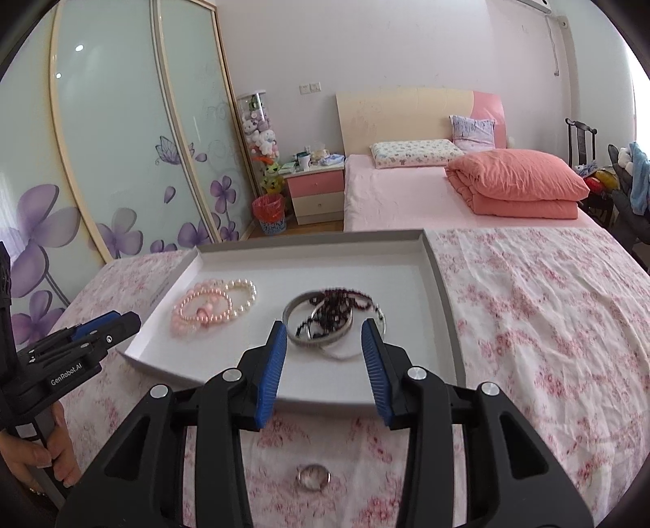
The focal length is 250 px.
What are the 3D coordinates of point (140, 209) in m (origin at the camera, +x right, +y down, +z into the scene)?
(-0.900, -0.264, 0.965)

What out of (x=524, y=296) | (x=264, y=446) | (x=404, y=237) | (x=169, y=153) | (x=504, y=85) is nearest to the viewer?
(x=264, y=446)

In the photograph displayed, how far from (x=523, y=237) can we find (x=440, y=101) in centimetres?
191.5

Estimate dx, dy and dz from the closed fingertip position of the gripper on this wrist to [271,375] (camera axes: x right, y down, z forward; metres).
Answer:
(-0.021, 0.005, -0.044)

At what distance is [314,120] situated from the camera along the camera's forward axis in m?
1.850

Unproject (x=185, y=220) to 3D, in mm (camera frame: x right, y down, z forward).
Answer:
(-830, -257, 1321)

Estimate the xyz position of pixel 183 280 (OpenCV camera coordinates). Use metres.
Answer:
(-0.200, 0.023, 0.316)

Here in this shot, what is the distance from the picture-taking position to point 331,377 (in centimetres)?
18.4

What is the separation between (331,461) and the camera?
0.423ft

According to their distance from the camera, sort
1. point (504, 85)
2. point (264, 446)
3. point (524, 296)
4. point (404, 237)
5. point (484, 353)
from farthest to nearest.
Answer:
point (504, 85)
point (404, 237)
point (524, 296)
point (484, 353)
point (264, 446)

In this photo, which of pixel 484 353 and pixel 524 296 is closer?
pixel 484 353

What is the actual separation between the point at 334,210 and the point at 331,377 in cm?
182.7

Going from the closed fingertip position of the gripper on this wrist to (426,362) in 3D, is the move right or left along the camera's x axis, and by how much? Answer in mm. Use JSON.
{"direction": "right", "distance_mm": 80}

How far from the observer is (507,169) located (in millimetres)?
797

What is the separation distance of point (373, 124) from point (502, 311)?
1.957 metres

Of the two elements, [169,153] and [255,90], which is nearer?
[169,153]

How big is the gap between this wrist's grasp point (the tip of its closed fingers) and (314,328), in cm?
9.9

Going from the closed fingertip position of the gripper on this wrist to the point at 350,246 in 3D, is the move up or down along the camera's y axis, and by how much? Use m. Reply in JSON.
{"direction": "up", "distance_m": 0.057}

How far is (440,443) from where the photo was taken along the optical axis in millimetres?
46

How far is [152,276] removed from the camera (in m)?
0.370

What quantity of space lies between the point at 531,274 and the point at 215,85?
7.252 feet

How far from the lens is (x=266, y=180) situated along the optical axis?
1.982 metres

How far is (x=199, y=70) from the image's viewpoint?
1.256 metres

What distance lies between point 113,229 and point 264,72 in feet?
5.668

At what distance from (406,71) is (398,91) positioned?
0.225 metres

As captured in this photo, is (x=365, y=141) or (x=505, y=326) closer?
(x=505, y=326)

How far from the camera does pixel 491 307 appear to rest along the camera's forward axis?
20.4 cm
